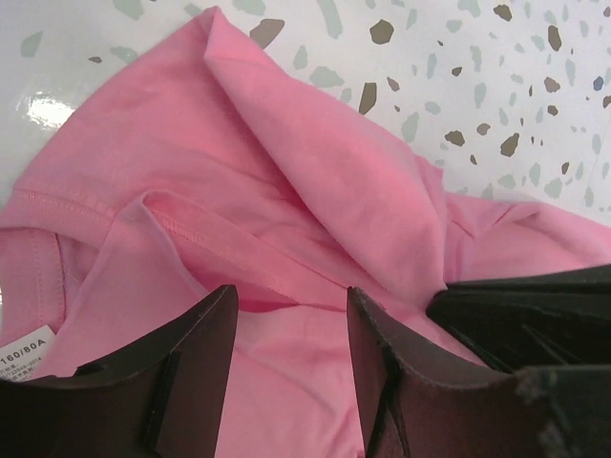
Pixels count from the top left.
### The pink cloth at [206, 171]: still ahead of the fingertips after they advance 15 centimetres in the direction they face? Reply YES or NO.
NO

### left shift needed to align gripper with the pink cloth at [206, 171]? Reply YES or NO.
YES

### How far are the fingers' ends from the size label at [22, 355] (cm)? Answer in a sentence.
The distance separating the size label at [22, 355] from the fingertips is 13.1 centimetres.

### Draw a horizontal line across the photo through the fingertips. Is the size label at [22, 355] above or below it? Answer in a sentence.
The size label at [22, 355] appears below the fingertips in the photo.

